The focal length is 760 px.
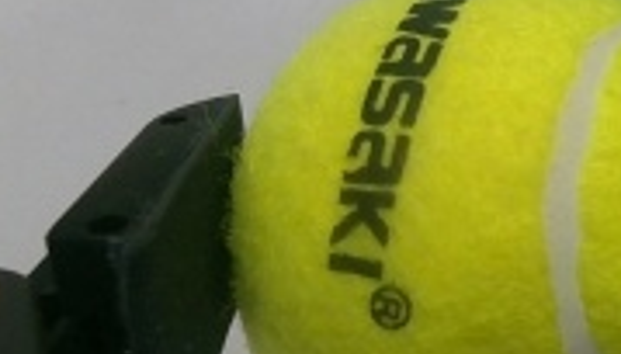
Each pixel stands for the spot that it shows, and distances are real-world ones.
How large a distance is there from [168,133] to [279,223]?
23 mm

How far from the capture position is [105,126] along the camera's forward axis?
0.232 meters

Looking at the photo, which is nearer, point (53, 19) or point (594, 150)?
point (594, 150)

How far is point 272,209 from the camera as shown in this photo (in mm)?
89

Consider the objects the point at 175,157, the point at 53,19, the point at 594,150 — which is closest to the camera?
the point at 594,150

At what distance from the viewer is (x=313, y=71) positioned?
3.64 inches

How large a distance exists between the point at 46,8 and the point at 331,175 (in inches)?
7.59

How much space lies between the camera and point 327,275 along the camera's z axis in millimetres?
82

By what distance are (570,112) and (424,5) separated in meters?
0.025

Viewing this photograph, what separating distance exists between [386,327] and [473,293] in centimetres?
1.0

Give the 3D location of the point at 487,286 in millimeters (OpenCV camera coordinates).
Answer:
(18, 11, 74)

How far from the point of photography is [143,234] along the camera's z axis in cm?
7.9

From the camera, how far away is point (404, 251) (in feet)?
0.255

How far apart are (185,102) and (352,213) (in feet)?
0.529

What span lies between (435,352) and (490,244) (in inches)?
0.50

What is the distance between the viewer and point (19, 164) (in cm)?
22.8

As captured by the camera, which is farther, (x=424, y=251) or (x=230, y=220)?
(x=230, y=220)

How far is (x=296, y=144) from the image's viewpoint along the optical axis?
89 millimetres

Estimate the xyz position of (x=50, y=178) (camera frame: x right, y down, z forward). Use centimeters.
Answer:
(-7.1, 0.1, 22.6)

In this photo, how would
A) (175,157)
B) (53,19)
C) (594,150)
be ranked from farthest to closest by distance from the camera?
(53,19) > (175,157) > (594,150)

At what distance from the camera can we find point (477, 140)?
0.254ft

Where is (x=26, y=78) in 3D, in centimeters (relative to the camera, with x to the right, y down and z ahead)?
(-8.1, -2.9, 24.0)
